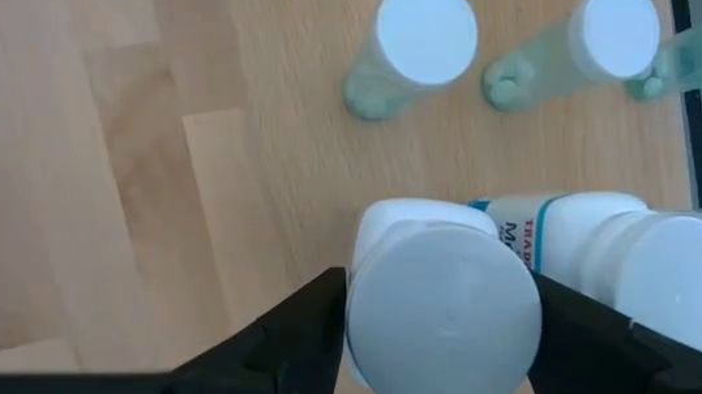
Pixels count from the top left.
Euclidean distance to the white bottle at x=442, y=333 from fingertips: 2.8 centimeters
